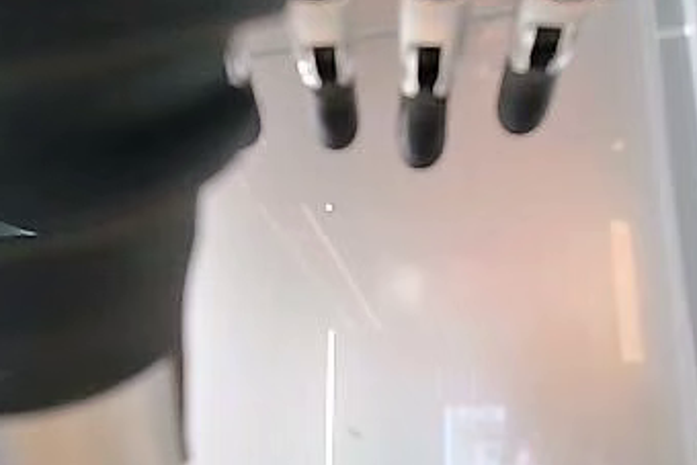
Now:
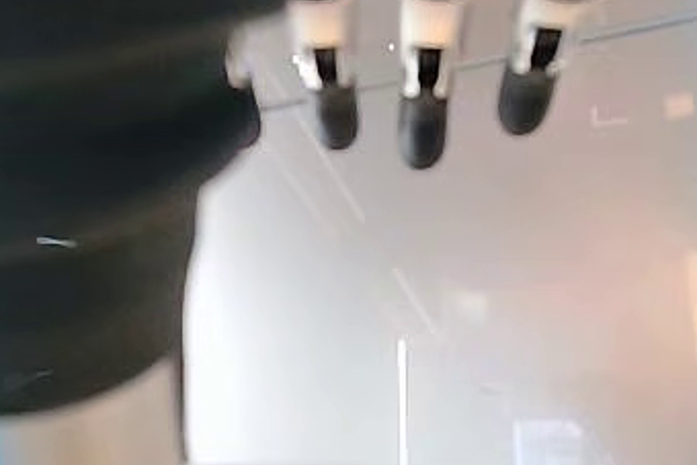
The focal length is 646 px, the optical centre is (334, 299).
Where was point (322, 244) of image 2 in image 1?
hidden
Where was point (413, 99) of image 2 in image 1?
on the gripper
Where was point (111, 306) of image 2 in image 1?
on the gripper
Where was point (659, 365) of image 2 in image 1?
[555, 409]
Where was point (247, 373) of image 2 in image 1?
hidden
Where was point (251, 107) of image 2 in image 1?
on the gripper
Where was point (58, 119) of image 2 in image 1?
on the gripper
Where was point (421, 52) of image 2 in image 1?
on the gripper
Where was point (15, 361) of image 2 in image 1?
on the gripper
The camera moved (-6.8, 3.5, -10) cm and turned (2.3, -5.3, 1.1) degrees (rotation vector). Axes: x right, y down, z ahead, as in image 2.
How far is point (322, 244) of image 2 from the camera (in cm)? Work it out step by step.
Match in image 1: hidden, so can't triangulate
Depth: about 65.1 cm
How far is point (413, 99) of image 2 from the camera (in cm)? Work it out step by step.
Match in image 1: it moves with the camera, so can't triangulate
Depth: about 18.6 cm
